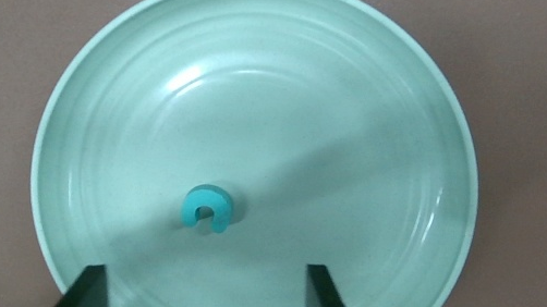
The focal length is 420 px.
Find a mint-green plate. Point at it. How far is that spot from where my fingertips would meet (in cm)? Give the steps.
Where the fingertips would meet: at (206, 280), depth ≈ 16.4 cm
Mint-green plate: at (362, 126), depth ≈ 19.6 cm
Forward = object depth - fingertip depth = 19.6 - 16.4 = 3.2 cm
Right of the fingertips ≈ 7.0 cm
Down from the fingertips ≈ -6.0 cm
Straight-line distance = √(forward² + right² + down²) = √(3.2² + 7.0² + (-6.0)²) = 9.8 cm
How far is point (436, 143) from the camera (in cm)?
18.5
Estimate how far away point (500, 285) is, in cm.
21.2
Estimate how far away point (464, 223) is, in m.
0.18
